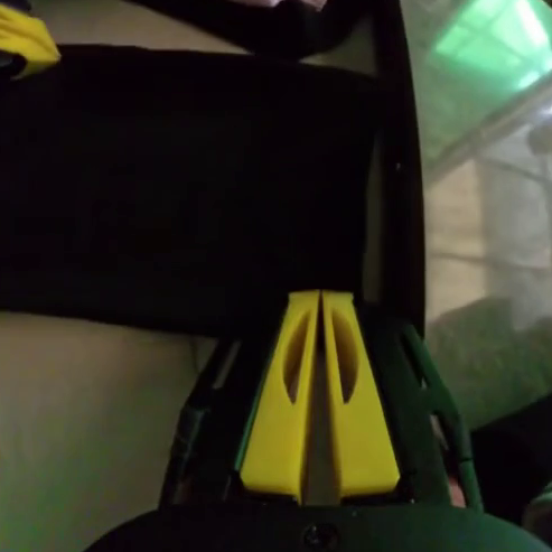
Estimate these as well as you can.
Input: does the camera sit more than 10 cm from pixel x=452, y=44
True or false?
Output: true
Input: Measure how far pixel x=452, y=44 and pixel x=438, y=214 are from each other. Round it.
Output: ~16 cm
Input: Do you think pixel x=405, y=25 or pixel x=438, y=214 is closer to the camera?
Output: pixel x=438, y=214
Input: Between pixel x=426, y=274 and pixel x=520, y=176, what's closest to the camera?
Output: pixel x=426, y=274
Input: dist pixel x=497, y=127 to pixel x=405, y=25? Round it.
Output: ~10 cm
